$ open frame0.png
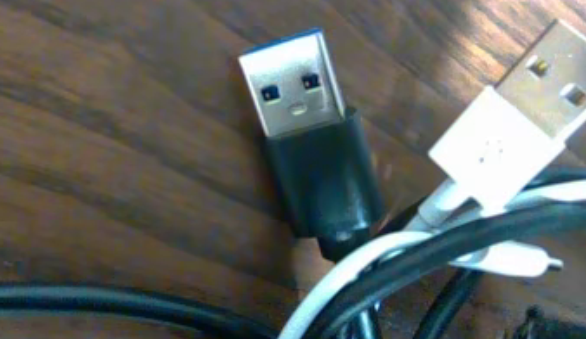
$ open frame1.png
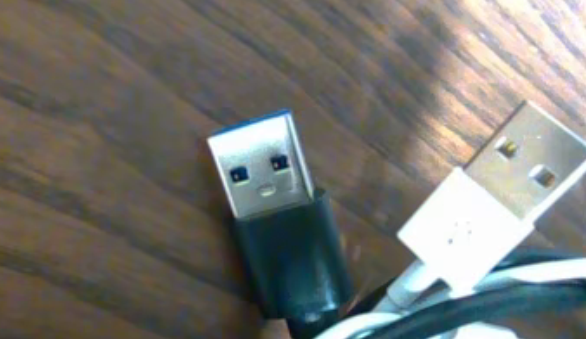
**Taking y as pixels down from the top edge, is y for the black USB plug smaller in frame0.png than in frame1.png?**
yes

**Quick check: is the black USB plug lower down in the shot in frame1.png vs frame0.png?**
yes

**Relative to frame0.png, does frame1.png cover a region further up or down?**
up

